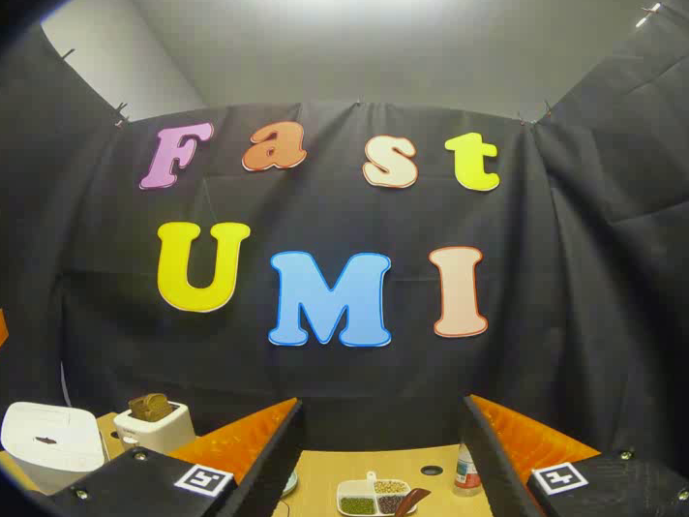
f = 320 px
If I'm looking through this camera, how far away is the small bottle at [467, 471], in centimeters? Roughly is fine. 44
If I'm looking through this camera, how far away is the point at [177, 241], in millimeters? 924
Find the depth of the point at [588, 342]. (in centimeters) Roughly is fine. 61
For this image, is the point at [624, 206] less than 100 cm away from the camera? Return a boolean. True
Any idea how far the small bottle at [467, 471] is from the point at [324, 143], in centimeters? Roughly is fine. 115
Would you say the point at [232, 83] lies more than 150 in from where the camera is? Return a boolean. False
